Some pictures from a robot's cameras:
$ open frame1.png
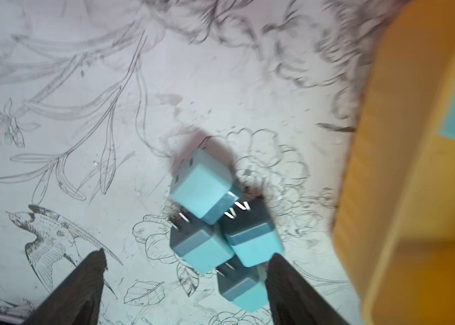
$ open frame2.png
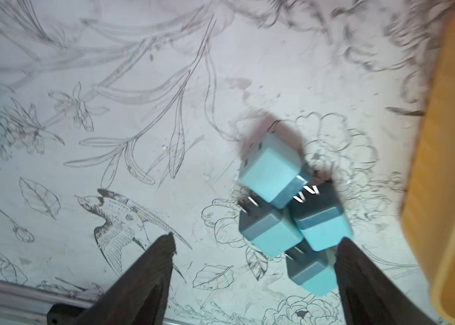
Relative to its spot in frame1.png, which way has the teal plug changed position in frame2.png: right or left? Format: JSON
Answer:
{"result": "right"}
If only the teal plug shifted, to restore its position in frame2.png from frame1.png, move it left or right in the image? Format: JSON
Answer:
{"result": "right"}
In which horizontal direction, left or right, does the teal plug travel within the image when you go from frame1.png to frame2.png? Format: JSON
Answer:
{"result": "right"}
